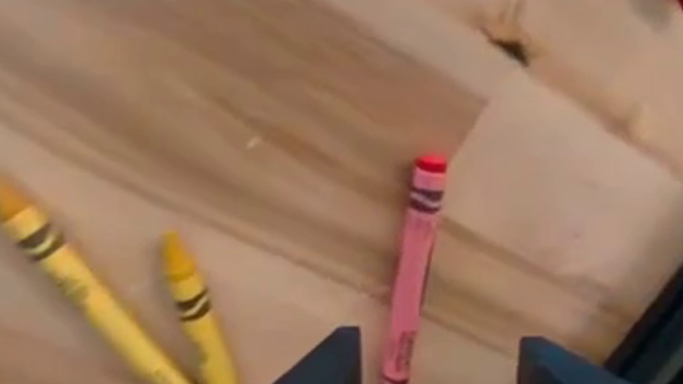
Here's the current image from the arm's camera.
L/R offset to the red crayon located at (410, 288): left by 0.8 centimeters
